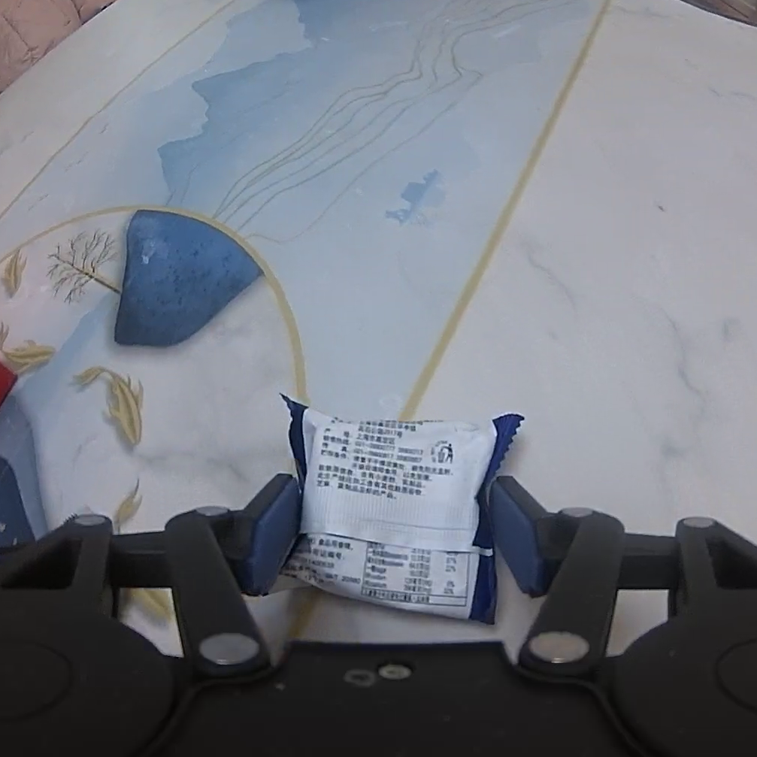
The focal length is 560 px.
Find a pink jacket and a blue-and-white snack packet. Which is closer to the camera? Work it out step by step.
Pink jacket: at (25, 6), depth ≈ 66.1 cm
Blue-and-white snack packet: at (398, 522), depth ≈ 14.3 cm
Comparison: 14.3 < 66.1
Closer: blue-and-white snack packet
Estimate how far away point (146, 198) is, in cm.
26.7
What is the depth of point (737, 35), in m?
0.306
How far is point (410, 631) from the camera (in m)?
0.146
